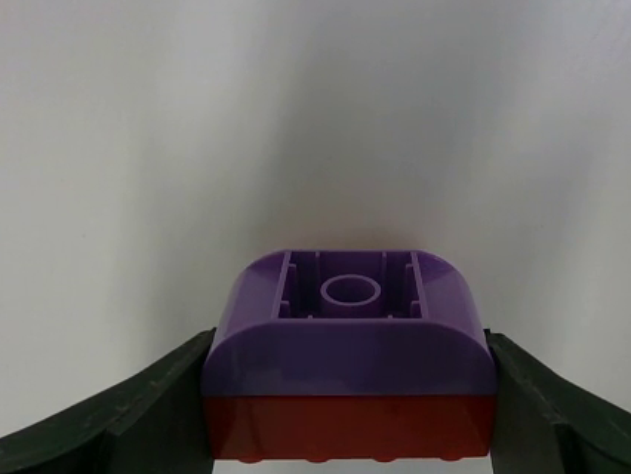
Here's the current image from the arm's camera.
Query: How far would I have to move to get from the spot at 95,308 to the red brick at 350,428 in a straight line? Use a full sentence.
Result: Taking depth into account, the spot at 95,308 and the red brick at 350,428 are 9.6 centimetres apart.
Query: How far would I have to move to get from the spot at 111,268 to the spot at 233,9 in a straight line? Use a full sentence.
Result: Taking depth into account, the spot at 111,268 and the spot at 233,9 are 8.1 centimetres apart.
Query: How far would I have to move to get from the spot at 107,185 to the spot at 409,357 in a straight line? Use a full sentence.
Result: Taking depth into account, the spot at 107,185 and the spot at 409,357 are 9.5 centimetres apart.
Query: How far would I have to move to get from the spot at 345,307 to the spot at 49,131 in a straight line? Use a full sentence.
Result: Taking depth into account, the spot at 345,307 and the spot at 49,131 are 9.0 centimetres apart.
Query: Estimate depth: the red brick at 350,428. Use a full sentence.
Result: From the viewpoint of this photo, the red brick at 350,428 is 12.2 centimetres away.
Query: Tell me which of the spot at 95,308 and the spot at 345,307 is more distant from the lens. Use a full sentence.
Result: Of the pair the spot at 95,308 and the spot at 345,307, the one farther out is the spot at 95,308.
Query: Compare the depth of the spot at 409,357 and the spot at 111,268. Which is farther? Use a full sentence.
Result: Of the spot at 409,357 and the spot at 111,268, the more distant from the viewpoint is the spot at 111,268.
